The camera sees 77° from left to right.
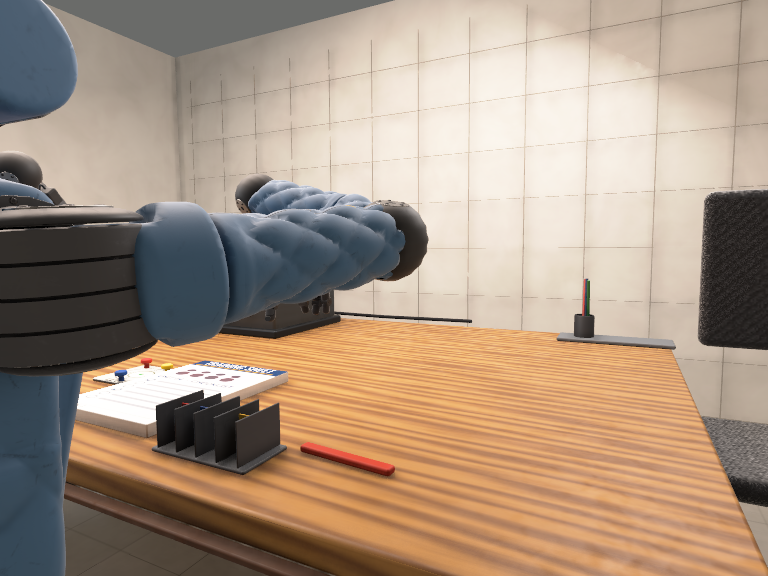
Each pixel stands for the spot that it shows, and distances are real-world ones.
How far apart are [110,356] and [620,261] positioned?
8.727 feet

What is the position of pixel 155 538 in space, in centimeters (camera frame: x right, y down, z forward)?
(-84.8, 92.9, 178.6)

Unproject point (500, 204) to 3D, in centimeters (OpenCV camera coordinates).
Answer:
(67.7, -48.5, 279.9)

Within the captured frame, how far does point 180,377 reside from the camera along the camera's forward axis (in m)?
1.207

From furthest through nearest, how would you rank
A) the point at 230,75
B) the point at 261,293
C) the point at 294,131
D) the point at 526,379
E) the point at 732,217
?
the point at 230,75 → the point at 294,131 → the point at 732,217 → the point at 526,379 → the point at 261,293

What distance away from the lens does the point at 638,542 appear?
0.567 metres

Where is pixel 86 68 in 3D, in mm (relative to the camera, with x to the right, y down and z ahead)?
(-2000, -1476, 3237)

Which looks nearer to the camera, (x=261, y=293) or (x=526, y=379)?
(x=261, y=293)

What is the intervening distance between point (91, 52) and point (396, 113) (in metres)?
2.138

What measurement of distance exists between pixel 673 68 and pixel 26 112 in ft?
9.080

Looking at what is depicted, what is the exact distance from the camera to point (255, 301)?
383mm

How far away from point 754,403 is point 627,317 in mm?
681

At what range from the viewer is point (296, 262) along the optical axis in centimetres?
40.3

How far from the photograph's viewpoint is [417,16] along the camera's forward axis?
9.627ft

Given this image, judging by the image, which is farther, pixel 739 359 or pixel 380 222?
pixel 739 359

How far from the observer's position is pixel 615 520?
0.613 m

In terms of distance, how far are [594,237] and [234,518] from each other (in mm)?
2425

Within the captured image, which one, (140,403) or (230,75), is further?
(230,75)

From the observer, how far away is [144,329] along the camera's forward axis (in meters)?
0.312

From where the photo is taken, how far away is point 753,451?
1.284 meters

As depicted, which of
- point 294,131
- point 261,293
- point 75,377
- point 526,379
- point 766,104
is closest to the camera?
point 261,293

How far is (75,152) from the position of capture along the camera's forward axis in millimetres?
3190

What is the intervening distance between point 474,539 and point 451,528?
0.033 metres
